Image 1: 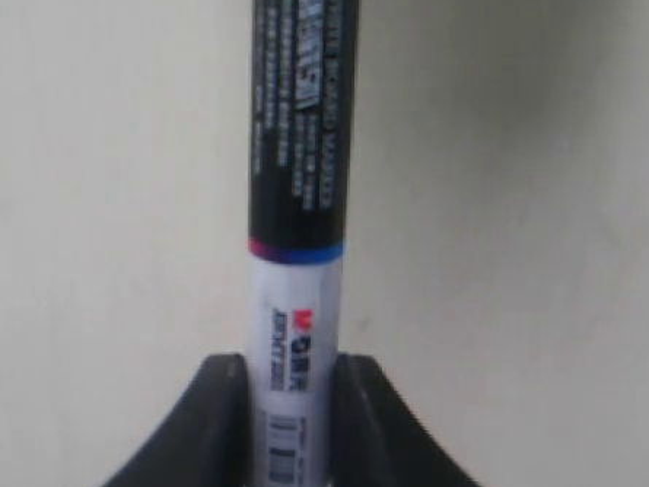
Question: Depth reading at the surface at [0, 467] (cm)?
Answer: 19.5

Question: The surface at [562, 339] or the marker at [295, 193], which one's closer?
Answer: marker at [295, 193]

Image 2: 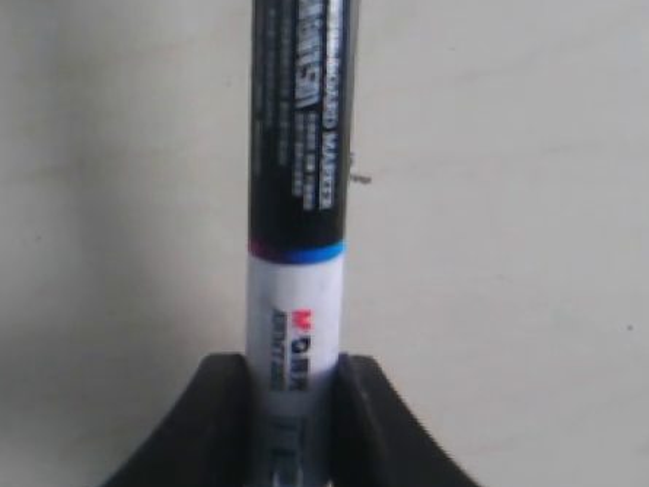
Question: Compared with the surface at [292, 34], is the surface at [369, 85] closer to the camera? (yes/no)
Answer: no

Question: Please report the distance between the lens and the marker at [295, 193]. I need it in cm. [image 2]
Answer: 9.5

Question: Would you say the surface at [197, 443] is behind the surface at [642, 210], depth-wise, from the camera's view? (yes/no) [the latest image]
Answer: no

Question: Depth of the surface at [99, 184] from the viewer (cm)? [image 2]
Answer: 12.7

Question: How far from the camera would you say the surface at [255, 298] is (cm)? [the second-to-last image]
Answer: 10.4

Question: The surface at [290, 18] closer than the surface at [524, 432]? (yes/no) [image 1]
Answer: yes

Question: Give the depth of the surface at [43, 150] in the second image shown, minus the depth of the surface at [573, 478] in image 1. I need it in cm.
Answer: -2.7

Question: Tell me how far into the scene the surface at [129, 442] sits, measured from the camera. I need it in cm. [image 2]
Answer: 14.2

